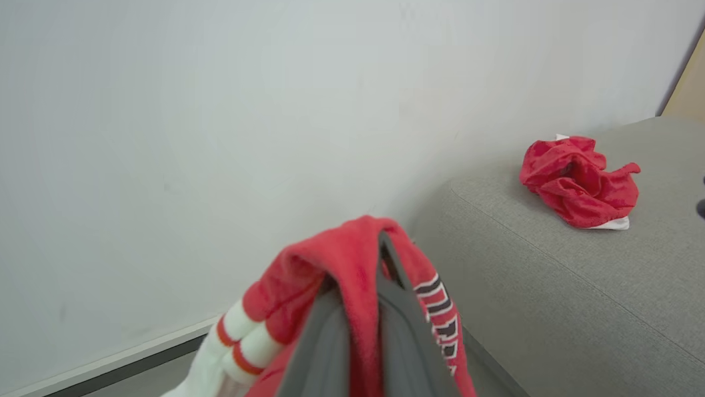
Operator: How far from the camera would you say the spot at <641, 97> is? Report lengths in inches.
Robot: approximately 47.8in
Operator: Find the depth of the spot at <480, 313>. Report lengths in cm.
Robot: approximately 56.5cm
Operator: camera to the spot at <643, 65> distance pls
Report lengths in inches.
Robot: approximately 43.2in
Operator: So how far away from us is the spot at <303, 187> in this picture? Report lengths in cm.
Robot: approximately 62.4cm
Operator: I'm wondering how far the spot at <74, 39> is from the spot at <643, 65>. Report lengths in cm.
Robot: approximately 154.3cm
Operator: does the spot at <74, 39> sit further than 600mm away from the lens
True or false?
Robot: false
